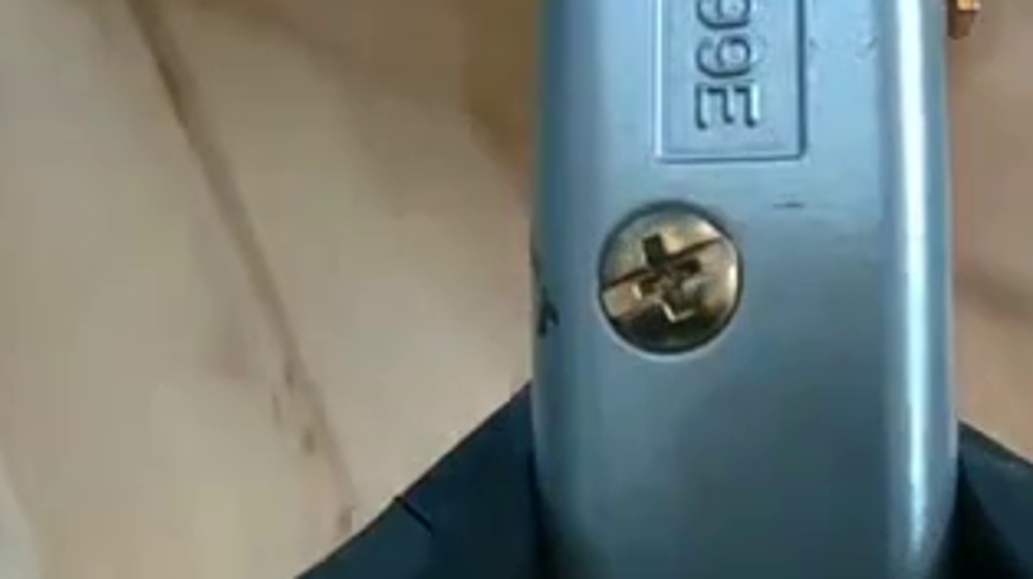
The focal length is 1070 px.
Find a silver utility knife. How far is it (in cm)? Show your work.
Position in the image: (741, 238)
Endpoints: (537, 231), (945, 231)
Apparent size = 945 - 537 = 408 px
Actual size ≈ 2.8 cm
Depth = focal length × actual size / apparent size = 1070 × 2.8 / 408 = 7.3 cm
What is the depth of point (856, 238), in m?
0.071
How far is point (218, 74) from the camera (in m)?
0.353
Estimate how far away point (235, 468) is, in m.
0.319
